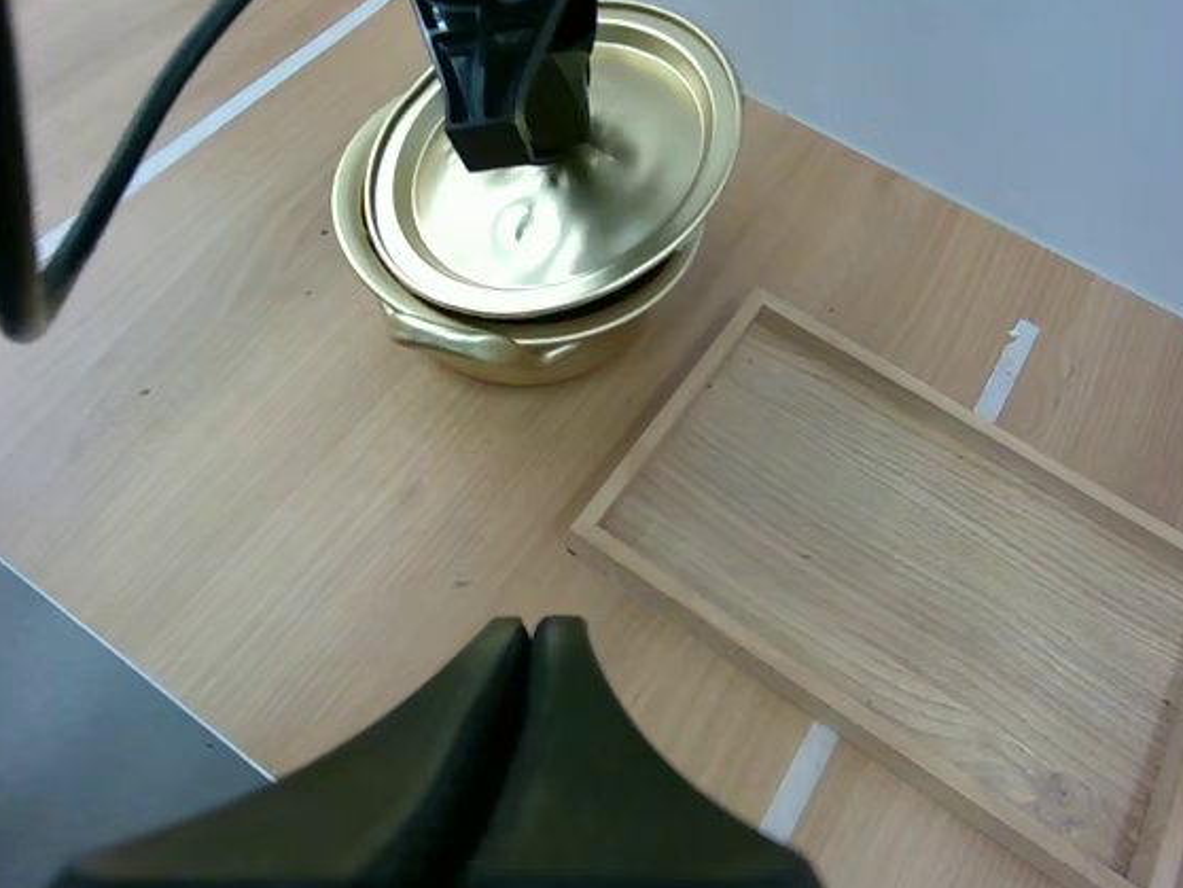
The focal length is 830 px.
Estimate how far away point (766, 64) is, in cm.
49.3
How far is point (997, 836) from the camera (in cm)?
31.8
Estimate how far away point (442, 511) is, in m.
0.37
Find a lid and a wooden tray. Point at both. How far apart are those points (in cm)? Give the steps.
Lid: at (531, 240), depth ≈ 34.7 cm
Wooden tray: at (1001, 630), depth ≈ 35.7 cm
Gap in the image plane ≈ 26.3 cm
Depth gap = 35.7 - 34.7 = 1.0 cm
Distance = √(gap in the image plane² + depth gap²) = √(26.3² + 1.0²) = 26.3 cm
